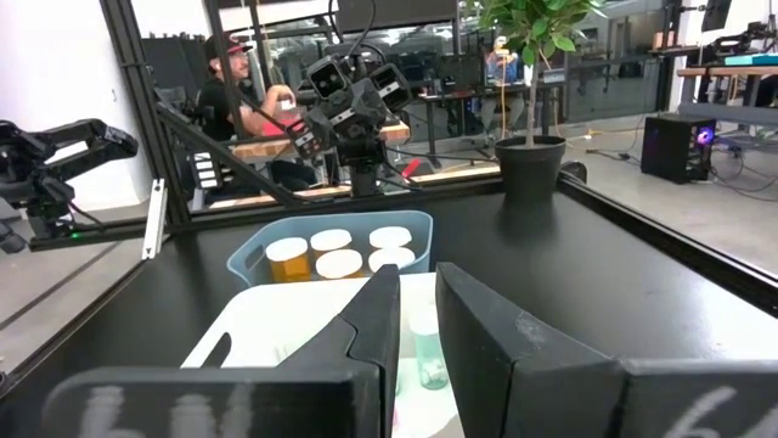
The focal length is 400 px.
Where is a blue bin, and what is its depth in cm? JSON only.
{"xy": [247, 263], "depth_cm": 42.8}
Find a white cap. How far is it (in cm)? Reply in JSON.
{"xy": [338, 263], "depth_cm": 40.0}
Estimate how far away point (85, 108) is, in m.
3.411
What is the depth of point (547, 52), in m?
0.614
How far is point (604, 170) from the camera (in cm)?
350.3
